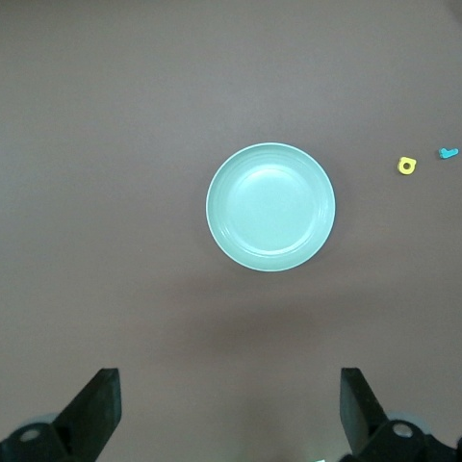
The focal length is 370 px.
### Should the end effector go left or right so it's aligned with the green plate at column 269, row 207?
right

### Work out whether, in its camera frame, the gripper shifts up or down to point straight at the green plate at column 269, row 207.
up

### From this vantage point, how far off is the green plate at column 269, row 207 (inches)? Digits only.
23.2

